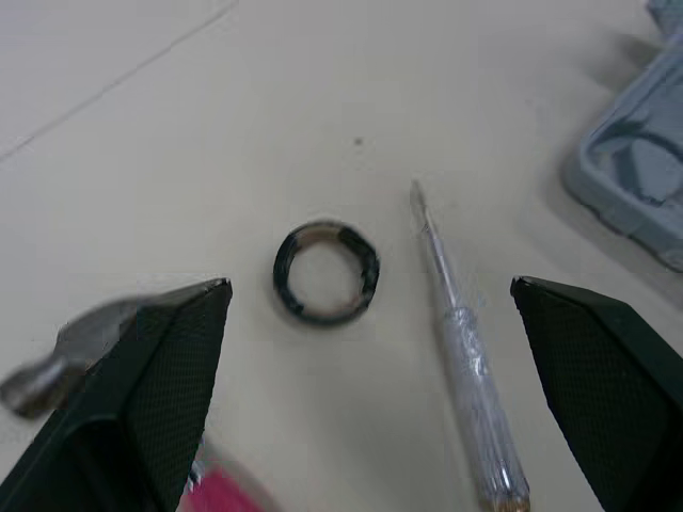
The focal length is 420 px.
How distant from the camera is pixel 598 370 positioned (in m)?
0.070

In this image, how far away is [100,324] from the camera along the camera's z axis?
6.27 inches

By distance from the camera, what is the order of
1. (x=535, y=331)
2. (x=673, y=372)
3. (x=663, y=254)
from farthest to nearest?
(x=663, y=254) > (x=535, y=331) > (x=673, y=372)

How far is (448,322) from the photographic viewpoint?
165 millimetres

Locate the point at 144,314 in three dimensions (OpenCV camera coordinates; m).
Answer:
(-0.035, 0.010, 0.074)

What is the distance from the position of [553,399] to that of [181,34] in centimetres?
26.3

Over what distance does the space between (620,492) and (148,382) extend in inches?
2.94

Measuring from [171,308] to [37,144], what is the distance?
0.675ft

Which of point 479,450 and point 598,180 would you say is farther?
point 598,180

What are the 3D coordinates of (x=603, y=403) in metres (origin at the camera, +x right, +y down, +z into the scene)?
(0.044, 0.024, 0.069)

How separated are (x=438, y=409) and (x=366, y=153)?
0.118 metres

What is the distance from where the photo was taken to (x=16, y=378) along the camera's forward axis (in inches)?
6.10

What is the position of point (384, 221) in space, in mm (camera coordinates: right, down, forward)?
(20, -17, 185)

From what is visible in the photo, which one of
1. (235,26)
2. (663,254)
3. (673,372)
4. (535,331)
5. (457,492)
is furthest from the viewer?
(235,26)

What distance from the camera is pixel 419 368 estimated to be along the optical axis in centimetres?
16.0

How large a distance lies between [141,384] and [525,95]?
0.212m

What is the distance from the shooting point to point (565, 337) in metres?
0.080

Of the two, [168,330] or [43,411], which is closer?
[168,330]

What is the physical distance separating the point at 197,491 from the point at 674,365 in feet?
0.461

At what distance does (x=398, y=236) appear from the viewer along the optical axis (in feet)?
0.595

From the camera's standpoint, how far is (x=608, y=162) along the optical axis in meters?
0.180

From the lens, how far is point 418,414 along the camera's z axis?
15.4cm

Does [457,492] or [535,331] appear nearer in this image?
[535,331]
